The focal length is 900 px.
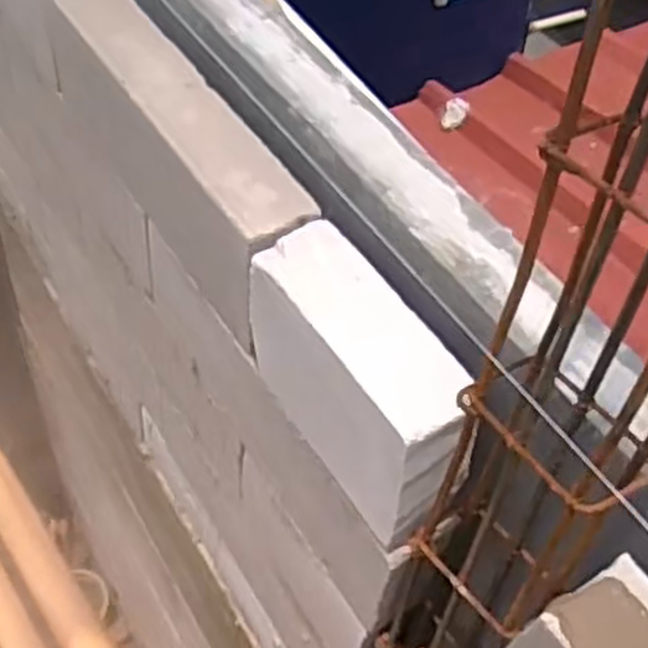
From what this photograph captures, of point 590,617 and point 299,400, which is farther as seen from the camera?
point 299,400

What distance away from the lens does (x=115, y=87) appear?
3.779 ft

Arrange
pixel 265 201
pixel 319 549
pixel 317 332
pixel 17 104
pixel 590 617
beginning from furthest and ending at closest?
pixel 17 104
pixel 319 549
pixel 265 201
pixel 317 332
pixel 590 617

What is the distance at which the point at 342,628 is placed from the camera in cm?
119.3

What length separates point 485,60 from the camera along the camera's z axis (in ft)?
6.241

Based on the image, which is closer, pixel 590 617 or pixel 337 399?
pixel 590 617

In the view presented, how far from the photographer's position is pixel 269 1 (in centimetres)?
116.6

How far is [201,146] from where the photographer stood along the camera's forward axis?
1.048 meters

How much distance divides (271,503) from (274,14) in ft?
2.166

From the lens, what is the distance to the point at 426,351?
0.885 meters

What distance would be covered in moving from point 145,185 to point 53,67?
328mm

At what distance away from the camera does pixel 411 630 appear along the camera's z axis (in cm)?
110.5

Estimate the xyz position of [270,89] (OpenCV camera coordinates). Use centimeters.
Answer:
(-6.4, -28.3, 107.5)

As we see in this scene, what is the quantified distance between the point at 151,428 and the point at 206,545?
0.249 metres

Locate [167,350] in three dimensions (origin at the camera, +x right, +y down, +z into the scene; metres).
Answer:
(-0.244, 0.041, 1.403)

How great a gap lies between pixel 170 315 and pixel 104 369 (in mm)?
645

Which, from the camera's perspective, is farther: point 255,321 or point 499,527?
point 255,321

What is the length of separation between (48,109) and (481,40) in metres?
0.913

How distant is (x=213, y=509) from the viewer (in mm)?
1561

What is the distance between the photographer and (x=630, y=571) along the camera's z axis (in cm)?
74.4

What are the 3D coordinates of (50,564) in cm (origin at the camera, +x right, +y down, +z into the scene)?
(-48.5, 42.5, 160.1)

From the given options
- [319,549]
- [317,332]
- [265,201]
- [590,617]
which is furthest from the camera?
[319,549]

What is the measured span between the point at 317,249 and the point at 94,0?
54.8cm
